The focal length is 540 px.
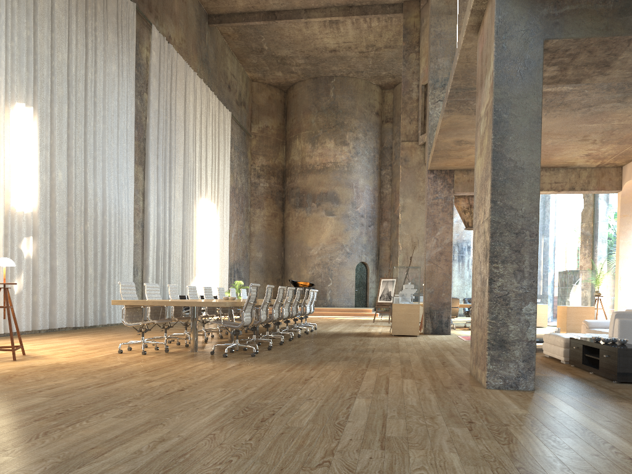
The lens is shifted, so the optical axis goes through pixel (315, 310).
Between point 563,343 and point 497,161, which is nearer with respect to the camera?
point 497,161

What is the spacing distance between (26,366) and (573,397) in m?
5.76

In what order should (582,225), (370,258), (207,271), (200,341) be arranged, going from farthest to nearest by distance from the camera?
(370,258) > (207,271) > (582,225) > (200,341)

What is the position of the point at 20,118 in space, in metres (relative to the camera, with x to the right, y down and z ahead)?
(-5.62, -3.64, 10.32)

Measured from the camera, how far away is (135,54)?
15.1 metres

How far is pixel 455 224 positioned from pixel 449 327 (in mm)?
14186

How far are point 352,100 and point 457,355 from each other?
69.8ft

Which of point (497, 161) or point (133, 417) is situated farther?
point (497, 161)

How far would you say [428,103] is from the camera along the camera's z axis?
1275cm

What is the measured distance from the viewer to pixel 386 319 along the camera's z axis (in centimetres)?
2126

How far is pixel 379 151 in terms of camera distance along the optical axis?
27774mm

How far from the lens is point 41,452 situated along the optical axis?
9.45 ft

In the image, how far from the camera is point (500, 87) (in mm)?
5079

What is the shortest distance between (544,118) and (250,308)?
19.0ft

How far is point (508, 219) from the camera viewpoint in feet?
16.7

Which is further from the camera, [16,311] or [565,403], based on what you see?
[16,311]

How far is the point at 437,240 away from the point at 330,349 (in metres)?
5.17

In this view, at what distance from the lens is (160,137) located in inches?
644

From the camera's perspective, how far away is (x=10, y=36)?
32.6 ft

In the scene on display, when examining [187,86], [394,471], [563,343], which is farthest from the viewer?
[187,86]

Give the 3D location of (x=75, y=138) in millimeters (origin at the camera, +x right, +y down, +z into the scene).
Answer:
(-5367, -3835, 12109)

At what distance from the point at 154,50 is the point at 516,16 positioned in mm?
13590

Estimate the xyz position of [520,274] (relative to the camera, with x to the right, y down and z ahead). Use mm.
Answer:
(1919, -338, 5089)
